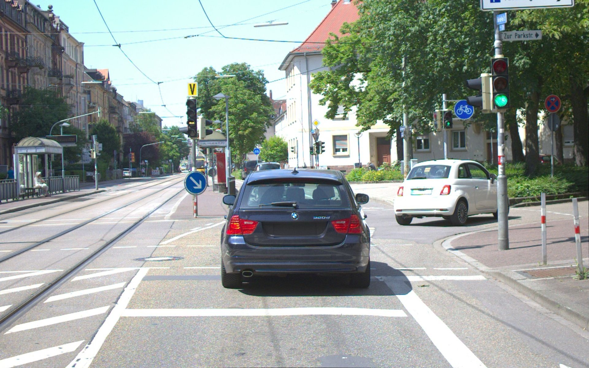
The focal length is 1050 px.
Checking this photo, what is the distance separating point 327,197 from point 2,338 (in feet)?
14.5

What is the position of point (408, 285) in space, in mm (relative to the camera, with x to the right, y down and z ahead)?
(1435, 1289, 12980)

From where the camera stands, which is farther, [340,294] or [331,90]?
[331,90]

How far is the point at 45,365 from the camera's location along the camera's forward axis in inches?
311

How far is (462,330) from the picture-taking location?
9652mm

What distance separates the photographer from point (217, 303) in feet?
36.7

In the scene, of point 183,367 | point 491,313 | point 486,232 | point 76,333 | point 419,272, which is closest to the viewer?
point 183,367

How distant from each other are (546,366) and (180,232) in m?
15.5

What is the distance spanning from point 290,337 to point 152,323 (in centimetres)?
152

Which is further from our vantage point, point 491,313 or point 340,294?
point 340,294

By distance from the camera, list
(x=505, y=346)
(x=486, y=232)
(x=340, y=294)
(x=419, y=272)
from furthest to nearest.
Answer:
(x=486, y=232) → (x=419, y=272) → (x=340, y=294) → (x=505, y=346)

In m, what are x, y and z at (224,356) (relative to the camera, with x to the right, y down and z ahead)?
(-0.53, 1.36, 8.15)

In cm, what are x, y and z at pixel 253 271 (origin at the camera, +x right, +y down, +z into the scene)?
(-42, 98, 1139)

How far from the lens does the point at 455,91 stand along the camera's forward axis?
37009 mm

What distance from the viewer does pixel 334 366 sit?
7.83 metres

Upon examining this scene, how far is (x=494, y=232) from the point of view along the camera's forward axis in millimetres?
21434

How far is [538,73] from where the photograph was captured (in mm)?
34929

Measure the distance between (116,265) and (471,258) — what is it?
5.36 meters

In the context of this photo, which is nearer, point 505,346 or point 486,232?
point 505,346

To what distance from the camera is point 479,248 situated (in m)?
17.6

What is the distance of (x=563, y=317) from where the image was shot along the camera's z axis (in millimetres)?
10449

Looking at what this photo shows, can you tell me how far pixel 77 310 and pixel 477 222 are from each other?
15.3m

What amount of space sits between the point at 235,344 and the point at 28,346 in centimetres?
170
